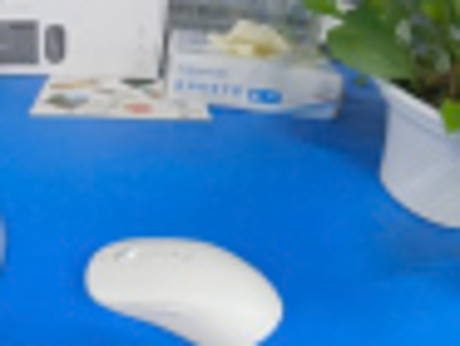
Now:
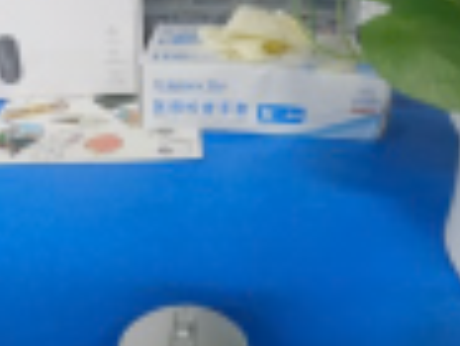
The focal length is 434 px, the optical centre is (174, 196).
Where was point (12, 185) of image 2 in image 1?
[75, 129]
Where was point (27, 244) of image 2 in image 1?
[99, 161]
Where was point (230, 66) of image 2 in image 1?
[231, 60]
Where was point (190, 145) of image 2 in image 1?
[201, 113]
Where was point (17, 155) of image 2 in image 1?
[73, 111]
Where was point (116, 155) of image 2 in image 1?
[149, 115]
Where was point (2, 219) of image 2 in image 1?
[75, 147]
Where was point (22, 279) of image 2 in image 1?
[102, 179]
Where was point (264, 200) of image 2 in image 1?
[257, 146]
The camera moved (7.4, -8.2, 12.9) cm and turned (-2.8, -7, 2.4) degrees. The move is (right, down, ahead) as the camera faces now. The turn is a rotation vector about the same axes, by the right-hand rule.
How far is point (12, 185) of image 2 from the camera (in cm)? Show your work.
Match in image 1: (75, 129)
Lens distortion: too large to triangulate
Depth by eye ≈ 32.5 cm
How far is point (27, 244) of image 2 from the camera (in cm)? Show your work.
Match in image 1: (99, 161)
Lens distortion: too large to triangulate
Depth by eye ≈ 27.2 cm
